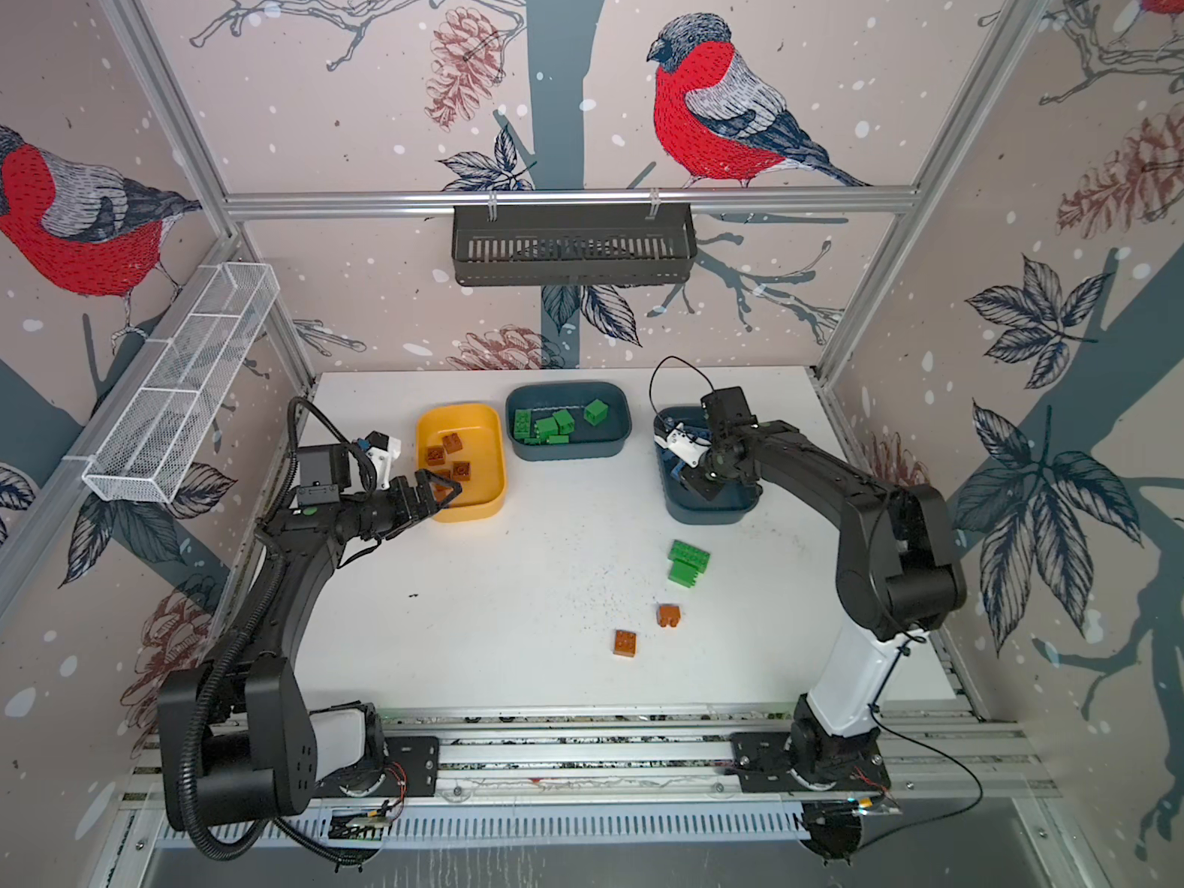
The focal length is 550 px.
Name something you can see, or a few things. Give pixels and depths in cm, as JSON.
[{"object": "green lego", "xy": [688, 554], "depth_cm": 94.2}, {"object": "green lego", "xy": [682, 573], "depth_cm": 92.6}, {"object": "long green lego brick", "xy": [522, 416], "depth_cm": 114.4}, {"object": "brown lego", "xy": [625, 642], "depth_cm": 84.0}, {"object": "aluminium mounting rail", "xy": [595, 758], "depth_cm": 76.1}, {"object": "yellow plastic bin", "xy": [464, 443], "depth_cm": 110.9}]
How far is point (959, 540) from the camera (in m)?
0.879
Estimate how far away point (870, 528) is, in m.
0.512
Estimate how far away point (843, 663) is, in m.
0.595
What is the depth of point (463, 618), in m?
0.912
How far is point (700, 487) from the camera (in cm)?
88.2
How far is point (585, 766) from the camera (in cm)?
75.8
